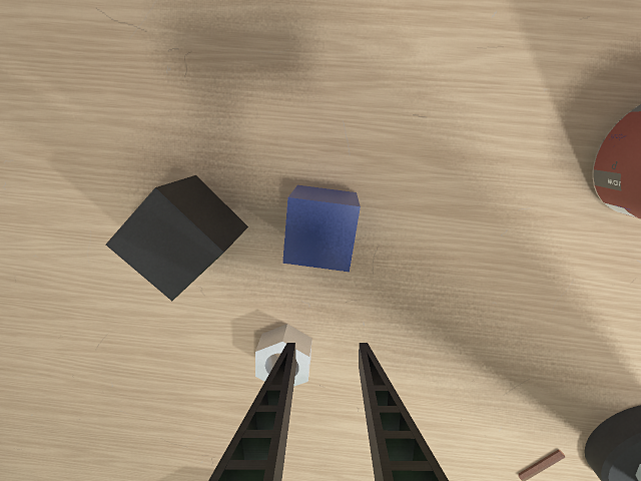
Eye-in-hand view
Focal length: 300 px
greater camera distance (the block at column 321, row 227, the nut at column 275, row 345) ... the nut
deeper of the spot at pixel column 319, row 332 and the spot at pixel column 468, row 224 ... the spot at pixel column 319, row 332
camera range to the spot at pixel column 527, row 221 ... 0.187 metres
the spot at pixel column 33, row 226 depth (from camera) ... 0.209 metres
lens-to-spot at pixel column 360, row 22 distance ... 0.156 metres
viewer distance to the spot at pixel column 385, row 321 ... 0.218 metres
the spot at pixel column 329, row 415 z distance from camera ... 0.254 metres
